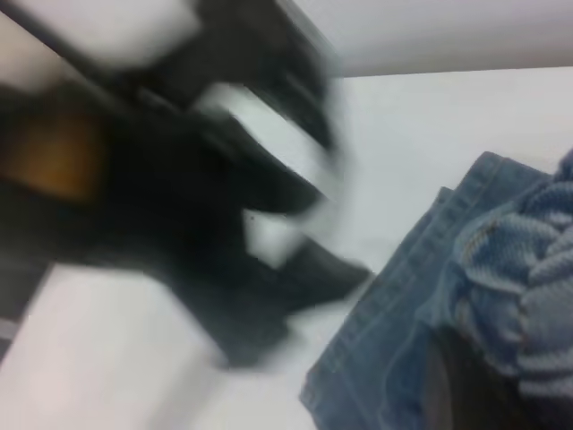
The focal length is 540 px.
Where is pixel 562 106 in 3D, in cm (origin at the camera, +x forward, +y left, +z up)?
(36.5, -18.6, 7.6)

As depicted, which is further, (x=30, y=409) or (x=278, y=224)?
(x=30, y=409)

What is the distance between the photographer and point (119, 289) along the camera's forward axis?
0.642 meters

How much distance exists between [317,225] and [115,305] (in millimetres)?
292

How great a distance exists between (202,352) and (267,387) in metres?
0.093

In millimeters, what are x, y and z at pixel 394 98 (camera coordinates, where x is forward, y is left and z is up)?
(479, -99, 107)

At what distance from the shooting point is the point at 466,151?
399 mm

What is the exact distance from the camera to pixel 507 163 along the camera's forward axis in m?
0.362

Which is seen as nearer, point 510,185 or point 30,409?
point 510,185

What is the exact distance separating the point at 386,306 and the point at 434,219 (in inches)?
2.72

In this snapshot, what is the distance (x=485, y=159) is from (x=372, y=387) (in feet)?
0.563

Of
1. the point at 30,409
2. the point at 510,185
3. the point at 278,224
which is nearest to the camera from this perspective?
the point at 510,185

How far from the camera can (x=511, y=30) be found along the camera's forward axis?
17.33 inches

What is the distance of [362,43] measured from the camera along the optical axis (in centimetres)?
54.2

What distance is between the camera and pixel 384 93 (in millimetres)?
491

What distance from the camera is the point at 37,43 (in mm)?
848

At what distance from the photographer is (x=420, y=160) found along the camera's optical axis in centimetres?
42.5
